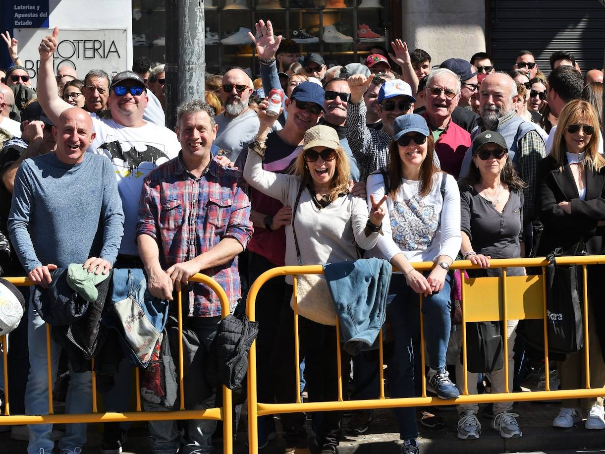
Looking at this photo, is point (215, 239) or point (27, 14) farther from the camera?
point (27, 14)

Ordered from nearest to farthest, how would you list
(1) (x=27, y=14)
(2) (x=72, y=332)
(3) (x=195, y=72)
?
(2) (x=72, y=332), (3) (x=195, y=72), (1) (x=27, y=14)

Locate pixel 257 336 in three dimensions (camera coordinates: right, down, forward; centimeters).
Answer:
(-30, 72, 582)

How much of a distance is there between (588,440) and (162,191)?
3351mm

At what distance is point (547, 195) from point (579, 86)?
64.9 inches

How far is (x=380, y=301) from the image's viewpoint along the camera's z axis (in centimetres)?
543

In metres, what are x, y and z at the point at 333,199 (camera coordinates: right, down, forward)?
(0.20, -0.18, 5.66)

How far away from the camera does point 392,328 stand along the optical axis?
5639 millimetres

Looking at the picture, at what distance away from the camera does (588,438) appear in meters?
6.06

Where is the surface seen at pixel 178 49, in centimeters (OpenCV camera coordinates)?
(-89, -128, 636)

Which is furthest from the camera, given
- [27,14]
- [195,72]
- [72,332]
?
[27,14]

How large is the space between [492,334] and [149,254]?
7.34 feet

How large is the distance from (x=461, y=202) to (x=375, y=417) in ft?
5.72

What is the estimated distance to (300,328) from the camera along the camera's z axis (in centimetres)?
566

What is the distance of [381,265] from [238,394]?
1318mm

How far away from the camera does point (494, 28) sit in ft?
42.8

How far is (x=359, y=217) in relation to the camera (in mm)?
5575

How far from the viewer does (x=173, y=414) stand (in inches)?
212

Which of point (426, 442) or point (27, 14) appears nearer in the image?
point (426, 442)

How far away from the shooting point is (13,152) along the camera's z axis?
20.7 ft

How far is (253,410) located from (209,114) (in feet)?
6.32

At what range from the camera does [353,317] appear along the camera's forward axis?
5380 millimetres
